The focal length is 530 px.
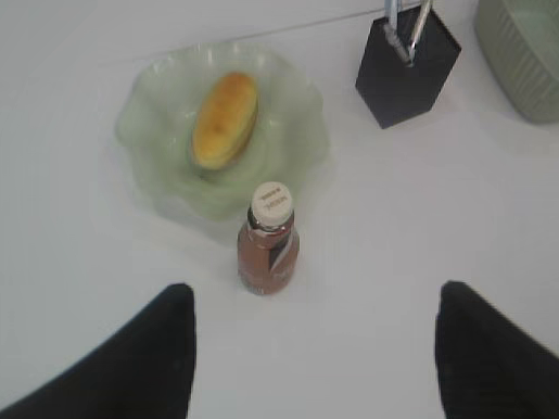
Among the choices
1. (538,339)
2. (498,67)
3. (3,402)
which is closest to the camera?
(3,402)

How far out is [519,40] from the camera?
58.7 centimetres

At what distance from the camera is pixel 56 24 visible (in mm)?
662

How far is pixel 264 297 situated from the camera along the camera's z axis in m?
0.539

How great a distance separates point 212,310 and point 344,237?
156 millimetres

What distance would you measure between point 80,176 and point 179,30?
0.740ft

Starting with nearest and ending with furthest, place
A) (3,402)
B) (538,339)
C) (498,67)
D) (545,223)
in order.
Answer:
(3,402)
(538,339)
(545,223)
(498,67)

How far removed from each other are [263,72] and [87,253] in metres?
0.268

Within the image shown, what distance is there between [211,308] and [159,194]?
0.123 metres

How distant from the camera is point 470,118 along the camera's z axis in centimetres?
64.1

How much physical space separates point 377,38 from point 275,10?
19.0cm

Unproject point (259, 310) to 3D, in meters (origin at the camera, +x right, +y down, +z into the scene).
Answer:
(-0.019, 0.100, 0.534)

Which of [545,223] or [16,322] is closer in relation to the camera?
[16,322]

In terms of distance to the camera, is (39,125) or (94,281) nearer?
(94,281)

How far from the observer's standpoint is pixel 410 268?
1.833ft

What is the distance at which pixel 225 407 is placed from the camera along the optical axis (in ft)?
1.629

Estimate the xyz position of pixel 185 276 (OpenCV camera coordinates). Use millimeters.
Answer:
(-94, 66, 544)

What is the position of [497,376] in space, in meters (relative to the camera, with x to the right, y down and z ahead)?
(0.035, 0.027, 0.087)

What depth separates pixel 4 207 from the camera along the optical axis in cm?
56.3

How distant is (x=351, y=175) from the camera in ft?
1.970

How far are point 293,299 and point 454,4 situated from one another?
470 millimetres

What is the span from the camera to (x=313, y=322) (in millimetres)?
531
